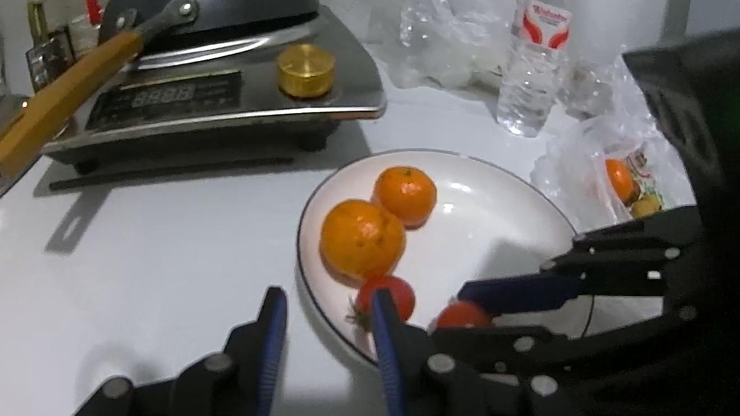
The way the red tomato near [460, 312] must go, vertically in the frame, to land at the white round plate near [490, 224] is up.
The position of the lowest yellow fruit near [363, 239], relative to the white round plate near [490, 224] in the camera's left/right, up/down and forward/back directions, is 9.9 centimetres left, 0.5 centimetres down and 6.1 centimetres back.
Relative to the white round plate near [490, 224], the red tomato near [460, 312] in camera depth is closer.
